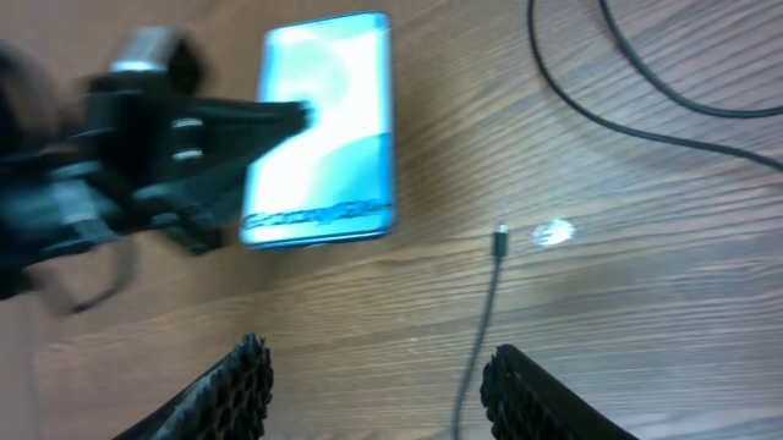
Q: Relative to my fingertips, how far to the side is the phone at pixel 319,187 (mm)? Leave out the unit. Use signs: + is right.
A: -37
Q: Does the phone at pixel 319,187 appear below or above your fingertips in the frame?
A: above
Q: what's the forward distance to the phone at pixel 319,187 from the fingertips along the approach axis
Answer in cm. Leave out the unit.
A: 12.7
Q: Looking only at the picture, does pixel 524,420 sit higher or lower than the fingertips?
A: lower
